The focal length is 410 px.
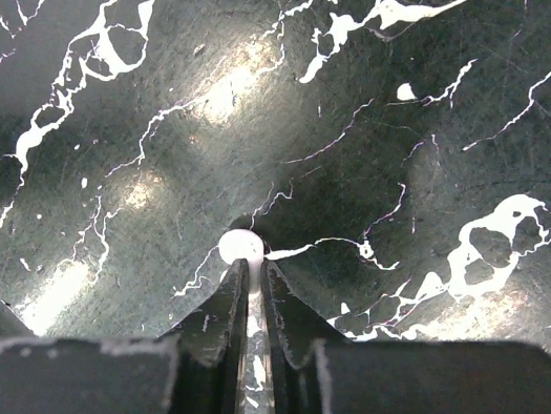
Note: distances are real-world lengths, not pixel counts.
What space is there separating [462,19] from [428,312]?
0.337 ft

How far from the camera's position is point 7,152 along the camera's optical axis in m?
0.177

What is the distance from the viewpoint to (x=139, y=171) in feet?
0.549

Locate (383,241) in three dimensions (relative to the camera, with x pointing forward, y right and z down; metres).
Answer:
(0.154, 0.040, 0.013)

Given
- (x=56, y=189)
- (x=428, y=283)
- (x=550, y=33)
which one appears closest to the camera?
(x=550, y=33)

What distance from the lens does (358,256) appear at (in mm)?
158

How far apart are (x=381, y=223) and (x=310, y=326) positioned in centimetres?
7.5

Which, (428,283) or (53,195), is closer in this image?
(428,283)

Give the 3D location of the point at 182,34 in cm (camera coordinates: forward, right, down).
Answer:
(15.3, -3.5, -6.4)

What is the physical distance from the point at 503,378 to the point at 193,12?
0.153m

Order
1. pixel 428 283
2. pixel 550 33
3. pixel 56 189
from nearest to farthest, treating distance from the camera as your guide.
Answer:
pixel 550 33, pixel 428 283, pixel 56 189

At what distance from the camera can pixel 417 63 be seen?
140 millimetres

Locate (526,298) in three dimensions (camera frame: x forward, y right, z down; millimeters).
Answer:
(149, 90, 33)

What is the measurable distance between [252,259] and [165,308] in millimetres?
53

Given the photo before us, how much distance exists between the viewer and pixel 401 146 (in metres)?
0.146

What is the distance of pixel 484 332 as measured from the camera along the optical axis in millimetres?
154

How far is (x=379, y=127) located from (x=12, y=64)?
0.499 feet

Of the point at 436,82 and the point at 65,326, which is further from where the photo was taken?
the point at 65,326

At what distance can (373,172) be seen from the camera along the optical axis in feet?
0.493

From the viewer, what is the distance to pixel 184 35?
6.00 inches

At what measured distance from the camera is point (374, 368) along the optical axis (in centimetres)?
3.5

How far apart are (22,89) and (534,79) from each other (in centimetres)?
19.4

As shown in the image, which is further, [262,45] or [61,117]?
[61,117]
